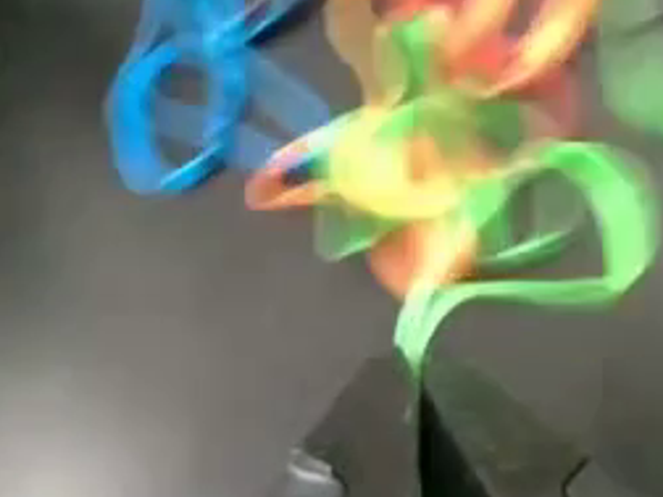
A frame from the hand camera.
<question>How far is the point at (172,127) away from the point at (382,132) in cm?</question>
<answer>7.8 cm</answer>
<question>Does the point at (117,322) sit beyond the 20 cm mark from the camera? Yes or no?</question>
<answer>Yes</answer>
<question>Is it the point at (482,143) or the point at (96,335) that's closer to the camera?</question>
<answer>The point at (482,143)</answer>
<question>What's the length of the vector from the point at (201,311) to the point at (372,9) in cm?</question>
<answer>10.2 cm</answer>
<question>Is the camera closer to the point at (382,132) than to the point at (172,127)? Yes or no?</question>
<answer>Yes</answer>
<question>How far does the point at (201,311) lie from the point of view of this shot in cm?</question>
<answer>25.7 cm</answer>
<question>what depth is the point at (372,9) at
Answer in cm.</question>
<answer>24.4 cm</answer>
